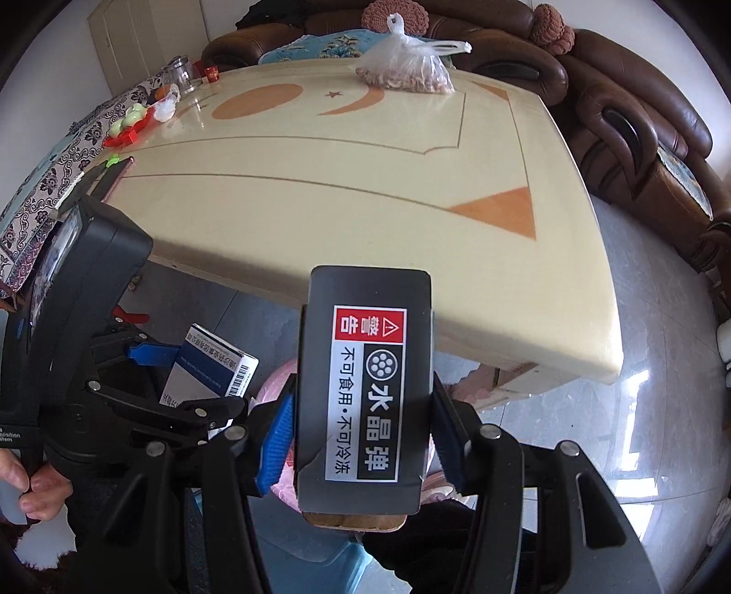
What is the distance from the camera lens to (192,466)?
2.43 inches

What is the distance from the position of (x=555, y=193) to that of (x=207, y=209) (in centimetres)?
44.2

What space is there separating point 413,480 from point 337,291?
0.261 ft

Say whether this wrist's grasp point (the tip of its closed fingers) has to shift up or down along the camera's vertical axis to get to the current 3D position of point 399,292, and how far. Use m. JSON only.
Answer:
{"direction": "up", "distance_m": 0.042}

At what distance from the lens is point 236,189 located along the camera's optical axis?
0.29m

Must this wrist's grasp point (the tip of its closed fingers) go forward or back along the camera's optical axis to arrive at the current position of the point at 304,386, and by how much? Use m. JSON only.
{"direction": "back", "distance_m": 0.030}

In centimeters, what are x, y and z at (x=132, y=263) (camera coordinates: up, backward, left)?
(1.6, -7.4, 8.1)

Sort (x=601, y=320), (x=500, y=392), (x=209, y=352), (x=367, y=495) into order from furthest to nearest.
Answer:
(x=500, y=392) > (x=601, y=320) > (x=209, y=352) > (x=367, y=495)

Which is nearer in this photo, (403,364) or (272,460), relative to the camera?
(272,460)

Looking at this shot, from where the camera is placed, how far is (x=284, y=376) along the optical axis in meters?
0.39

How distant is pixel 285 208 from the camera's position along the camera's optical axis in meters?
0.27

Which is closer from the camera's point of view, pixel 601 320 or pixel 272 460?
pixel 272 460

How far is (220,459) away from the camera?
0.06m

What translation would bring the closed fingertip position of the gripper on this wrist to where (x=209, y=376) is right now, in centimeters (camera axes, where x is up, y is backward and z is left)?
(-1.1, -4.3, 10.9)

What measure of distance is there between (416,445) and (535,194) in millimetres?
334

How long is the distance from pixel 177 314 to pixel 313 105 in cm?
72.0

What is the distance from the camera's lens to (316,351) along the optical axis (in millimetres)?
103

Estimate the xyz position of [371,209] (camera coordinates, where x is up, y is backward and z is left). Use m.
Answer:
(0.098, -0.266, -0.009)

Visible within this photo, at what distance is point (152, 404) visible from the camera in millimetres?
104

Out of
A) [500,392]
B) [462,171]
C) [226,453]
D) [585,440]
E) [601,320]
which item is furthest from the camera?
[585,440]

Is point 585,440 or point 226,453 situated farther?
point 585,440

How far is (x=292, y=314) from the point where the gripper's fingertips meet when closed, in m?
0.64

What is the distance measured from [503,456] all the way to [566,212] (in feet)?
1.12

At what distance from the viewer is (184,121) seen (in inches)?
17.63

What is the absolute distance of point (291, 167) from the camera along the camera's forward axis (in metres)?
0.31

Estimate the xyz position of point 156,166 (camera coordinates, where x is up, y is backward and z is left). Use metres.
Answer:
(0.258, -0.358, 0.373)

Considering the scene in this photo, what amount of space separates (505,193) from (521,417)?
56.0 cm
